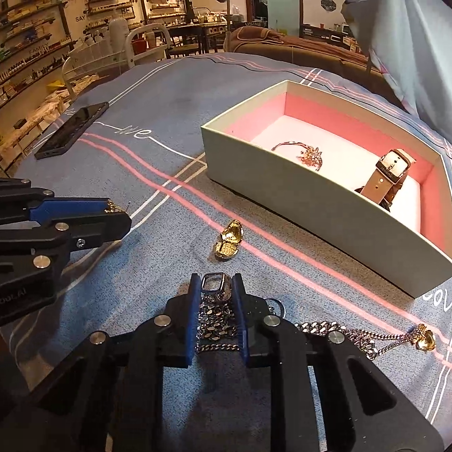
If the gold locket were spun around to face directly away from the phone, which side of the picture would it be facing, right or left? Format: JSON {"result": "right"}
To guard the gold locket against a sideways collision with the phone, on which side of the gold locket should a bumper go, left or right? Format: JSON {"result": "left"}
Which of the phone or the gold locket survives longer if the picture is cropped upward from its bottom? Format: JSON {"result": "the phone"}
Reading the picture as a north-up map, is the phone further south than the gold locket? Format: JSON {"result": "no"}
